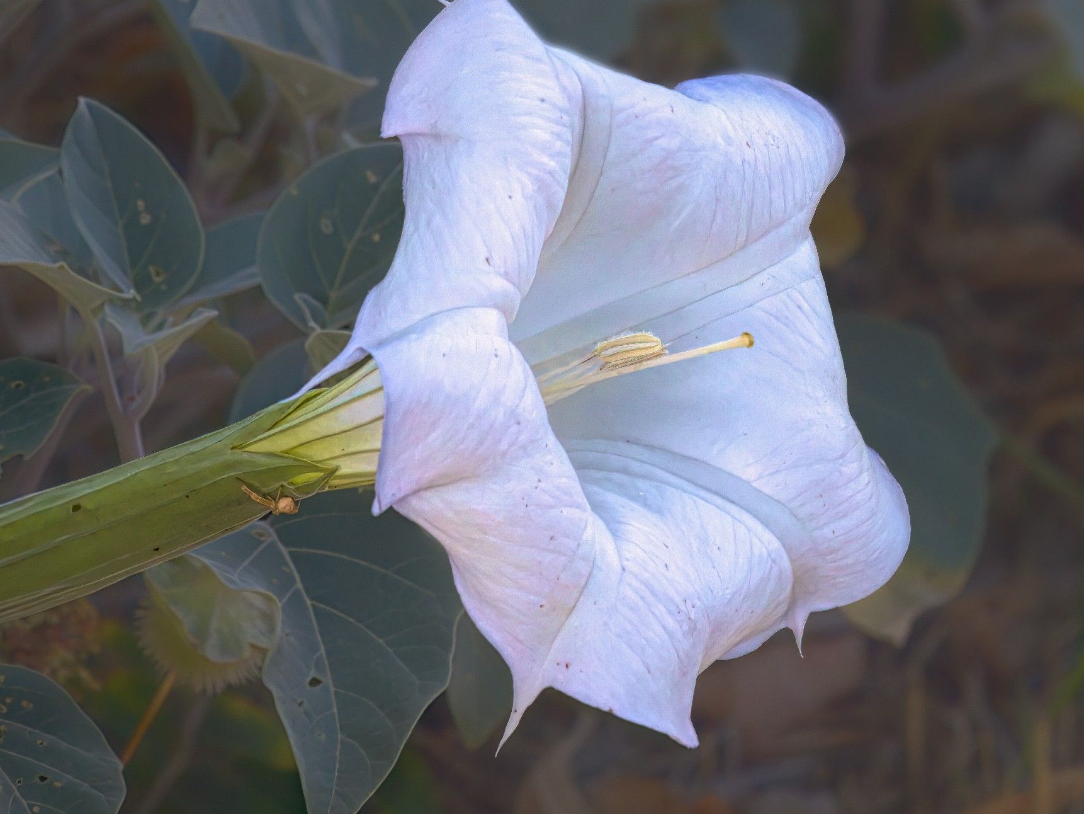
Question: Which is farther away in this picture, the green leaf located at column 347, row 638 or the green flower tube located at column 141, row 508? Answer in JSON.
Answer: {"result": "green leaf"}

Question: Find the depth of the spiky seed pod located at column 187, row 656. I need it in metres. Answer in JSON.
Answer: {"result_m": 0.383}

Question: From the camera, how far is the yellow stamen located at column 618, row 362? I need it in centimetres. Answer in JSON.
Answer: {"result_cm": 34.4}

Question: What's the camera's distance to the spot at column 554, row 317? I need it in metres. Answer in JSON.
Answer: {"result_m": 0.362}

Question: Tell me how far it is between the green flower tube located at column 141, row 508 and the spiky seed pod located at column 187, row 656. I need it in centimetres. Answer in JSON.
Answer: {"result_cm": 7.9}

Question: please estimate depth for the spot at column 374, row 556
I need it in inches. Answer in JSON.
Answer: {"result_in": 14.8}

